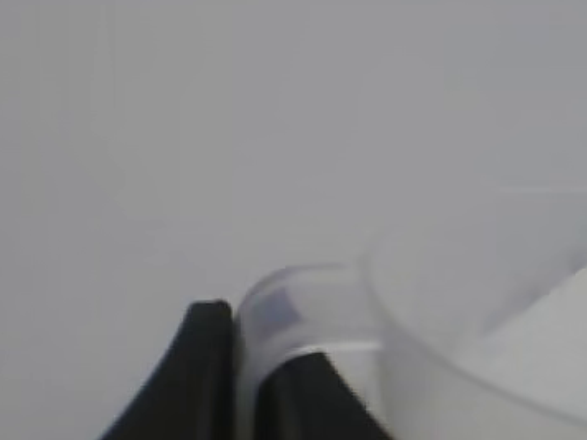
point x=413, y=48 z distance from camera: 43.3 cm
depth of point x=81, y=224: 40.7 cm
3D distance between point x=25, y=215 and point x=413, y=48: 20.9 cm
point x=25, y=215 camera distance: 39.8 cm
